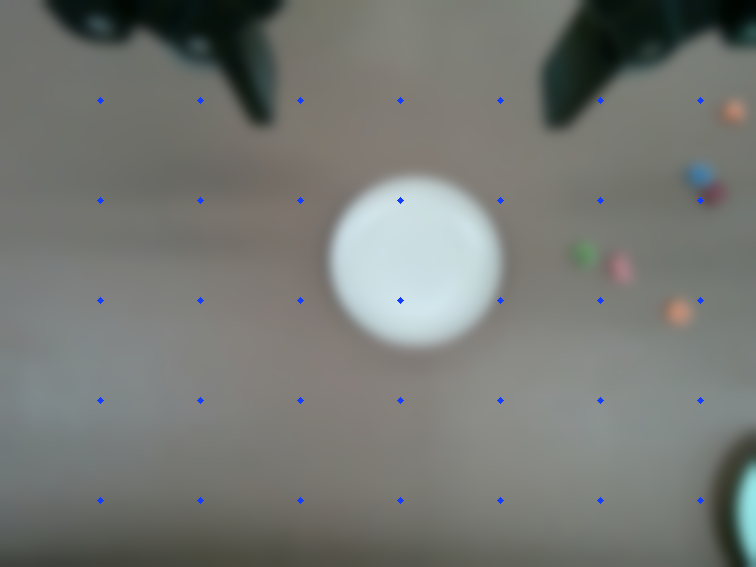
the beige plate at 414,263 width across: 201 mm
